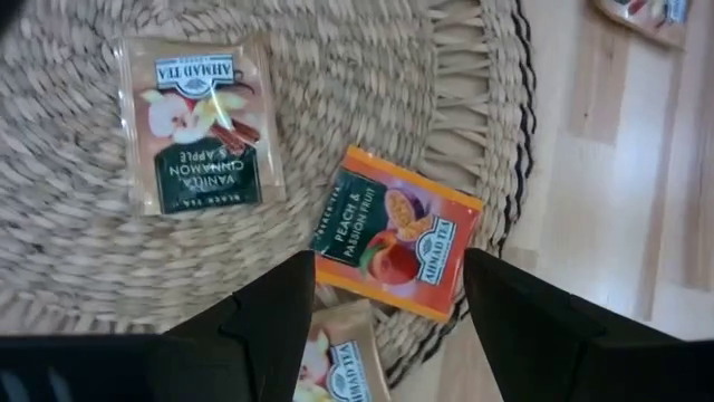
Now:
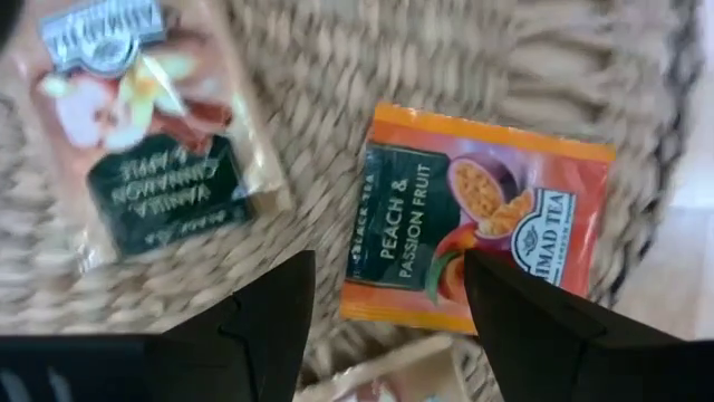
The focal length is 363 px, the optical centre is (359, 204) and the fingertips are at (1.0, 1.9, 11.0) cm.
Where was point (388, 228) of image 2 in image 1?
[343, 221]
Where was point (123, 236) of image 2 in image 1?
[168, 198]
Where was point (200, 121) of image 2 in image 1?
[240, 135]
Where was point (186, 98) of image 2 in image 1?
[235, 121]
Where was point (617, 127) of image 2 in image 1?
[485, 191]
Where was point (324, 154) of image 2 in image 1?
[309, 173]
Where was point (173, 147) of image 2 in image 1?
[219, 148]
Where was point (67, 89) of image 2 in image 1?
[161, 100]
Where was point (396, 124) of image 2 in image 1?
[359, 160]
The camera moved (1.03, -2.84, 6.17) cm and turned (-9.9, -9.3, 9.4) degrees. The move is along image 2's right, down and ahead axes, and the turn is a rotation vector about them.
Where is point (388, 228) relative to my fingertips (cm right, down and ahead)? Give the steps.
In image 1: (343, 221)
Lens distortion: small
Corrected for the turn = (343, 221) rotated by (9.9, 9.3, -9.4) degrees = (400, 156)
Parallax in y = 156 - 228 = -72 px
Pixels from centre = 156 - 204 = -48 px
Depth = (focal length × move down - pixels from centre × move ahead) / parallax = (363 × (-2.84) - (-48) × 6.17) / (-72) = (-1030.92 - (-296.16)) / (-72) = -734.76 / (-72) = 10.2 cm
Right of the camera = (x - centre x) × depth / focal length = (388 - 359) × 10.2 / 363 = 0.8 cm
Down from the camera = (y - centre y) × depth / focal length = (228 - 204) × 10.2 / 363 = 0.7 cm
Offset = (right, down, depth) - fingertips = (0.8, 0.7, 10.2) - (1.0, 1.9, 11.0) = (-0.2, -1.2, -0.8) cm
Between the fingers? maybe
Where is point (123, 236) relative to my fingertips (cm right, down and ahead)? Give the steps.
In image 1: (168, 198)
Lens distortion: small
Corrected for the turn = (168, 198) rotated by (9.9, 9.3, -9.4) degrees = (233, 162)
Parallax in x = 233 - 123 = 110 px
Pixels from centre = 233 - 359 = -126 px
Depth = (focal length × move right - pixels from centre × move ahead) / parallax = (363 × 1.03 - (-126) × 6.17) / 110 = (373.89 - (-777.42)) / 110 = 1151.31 / 110 = 10.5 cm
Right of the camera = (x - centre x) × depth / focal length = (123 - 359) × 10.5 / 363 = -6.8 cm
Down from the camera = (y - centre y) × depth / focal length = (236 - 204) × 10.5 / 363 = 0.9 cm
Offset = (right, down, depth) - fingertips = (-6.8, 0.9, 10.5) - (1.0, 1.9, 11.0) = (-7.8, -1.0, -0.5) cm
Between the fingers? no
